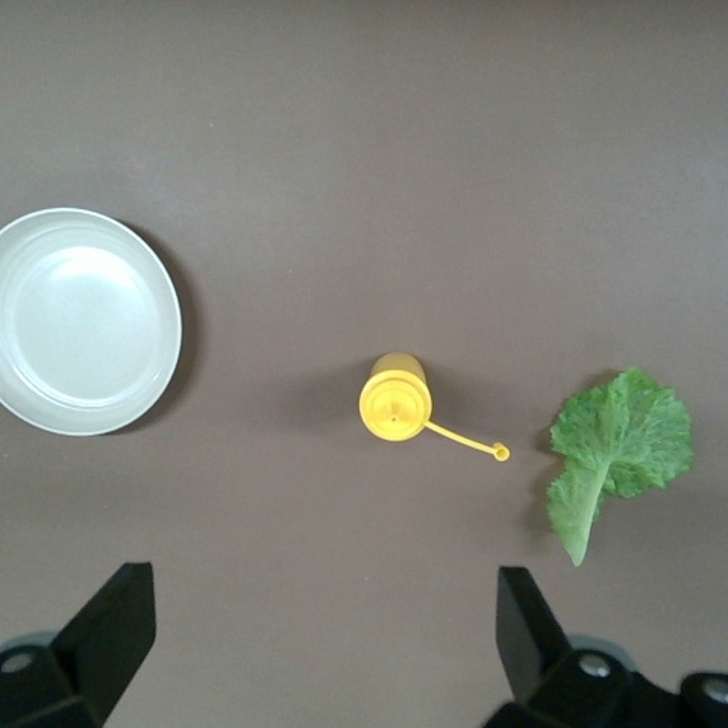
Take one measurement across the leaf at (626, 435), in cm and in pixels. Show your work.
Actual span ≈ 14.5 cm
Opposite edges: (548, 505), (675, 393)
Apparent span = √((675 − 548)² + (505 − 393)²) = 169 px
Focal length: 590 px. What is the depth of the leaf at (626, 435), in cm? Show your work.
Depth = focal length × actual span / apparent span = 590 × 14.5 / 169 = 50.6 cm
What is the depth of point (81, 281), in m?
0.523
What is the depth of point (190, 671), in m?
0.576
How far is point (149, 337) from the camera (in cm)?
52.5
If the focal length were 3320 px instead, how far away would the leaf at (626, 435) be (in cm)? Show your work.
Depth = focal length × actual span / apparent span = 3320 × 14.5 / 169 = 284.9 cm
